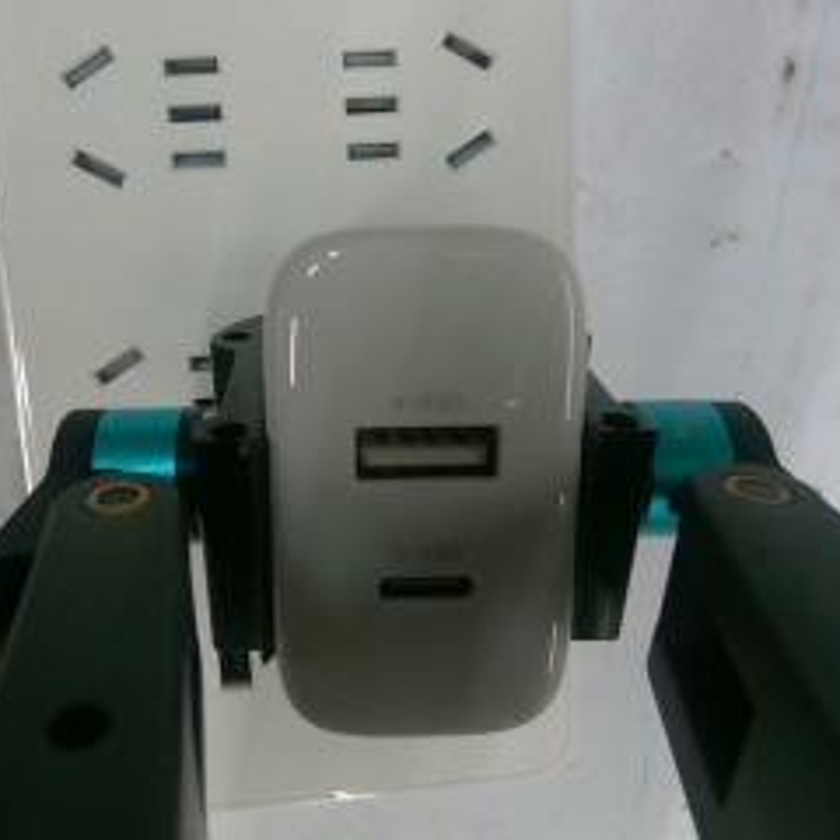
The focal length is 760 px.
Along whichever side is longest, how long is the white USB charger? No need to be exact.
61 mm

What's the z-distance of the white USB charger from the camera? No need to be exact.
88 mm

Can you estimate how wide the white USB charger actually is? No need to be exact.
35 mm

